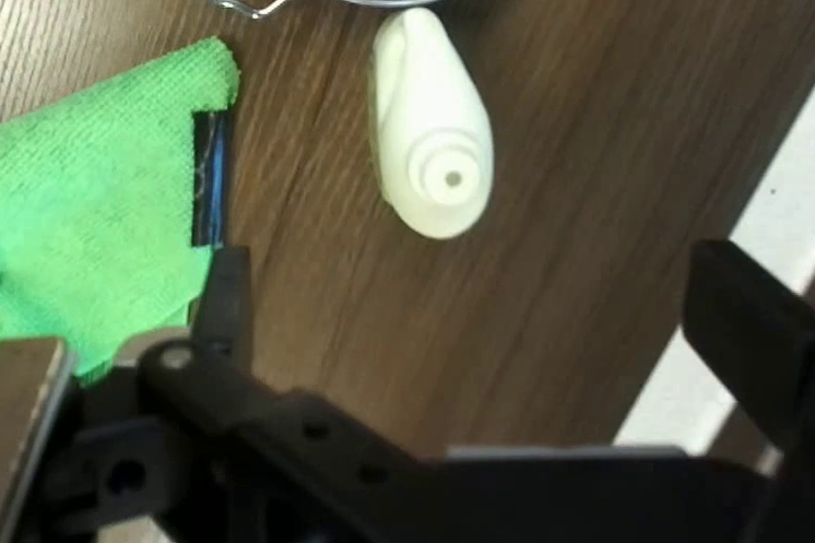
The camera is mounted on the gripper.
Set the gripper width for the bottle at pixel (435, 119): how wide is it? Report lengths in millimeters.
Approx. 34 mm
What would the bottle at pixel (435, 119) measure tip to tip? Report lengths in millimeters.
Approx. 69 mm
